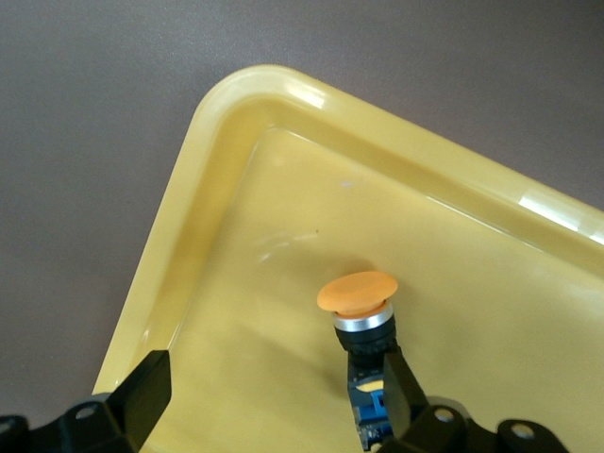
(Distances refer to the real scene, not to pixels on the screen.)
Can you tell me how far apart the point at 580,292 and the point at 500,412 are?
76 millimetres

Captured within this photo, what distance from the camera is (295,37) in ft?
0.600

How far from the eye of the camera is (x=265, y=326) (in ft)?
0.660

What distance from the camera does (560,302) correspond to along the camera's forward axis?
0.590ft

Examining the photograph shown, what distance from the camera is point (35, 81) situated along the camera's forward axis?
19.9cm

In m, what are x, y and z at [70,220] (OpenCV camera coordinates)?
(-0.134, -0.004, 0.208)

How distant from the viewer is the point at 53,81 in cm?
19.8

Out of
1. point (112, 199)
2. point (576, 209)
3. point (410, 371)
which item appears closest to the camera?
point (410, 371)

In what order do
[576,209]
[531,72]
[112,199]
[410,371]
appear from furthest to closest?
[112,199] → [531,72] → [576,209] → [410,371]

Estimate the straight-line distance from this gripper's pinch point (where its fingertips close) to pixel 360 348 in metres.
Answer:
0.038

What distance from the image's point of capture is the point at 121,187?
0.202m

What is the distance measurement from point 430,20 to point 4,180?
0.248 m

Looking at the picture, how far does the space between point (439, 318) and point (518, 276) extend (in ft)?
0.144

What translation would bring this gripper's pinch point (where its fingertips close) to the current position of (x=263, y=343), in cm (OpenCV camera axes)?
(-1.2, 0.4, 3.9)

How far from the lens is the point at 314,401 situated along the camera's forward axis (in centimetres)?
20.3

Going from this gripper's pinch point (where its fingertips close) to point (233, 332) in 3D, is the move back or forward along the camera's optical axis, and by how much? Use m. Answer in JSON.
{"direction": "forward", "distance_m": 0.040}

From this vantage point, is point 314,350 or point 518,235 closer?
point 518,235

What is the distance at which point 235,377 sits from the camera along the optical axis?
0.207 m

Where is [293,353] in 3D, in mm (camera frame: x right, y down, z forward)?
(-6, 69, 201)

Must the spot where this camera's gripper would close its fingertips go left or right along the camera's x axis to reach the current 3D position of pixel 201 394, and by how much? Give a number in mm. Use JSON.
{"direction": "left", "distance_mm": 49}

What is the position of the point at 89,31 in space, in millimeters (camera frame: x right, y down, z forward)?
(-115, -105, 193)

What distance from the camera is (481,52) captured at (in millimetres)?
175

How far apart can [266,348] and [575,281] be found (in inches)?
6.37

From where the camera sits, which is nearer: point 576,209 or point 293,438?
point 576,209

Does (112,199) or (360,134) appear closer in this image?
(360,134)

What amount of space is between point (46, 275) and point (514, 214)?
0.829 ft
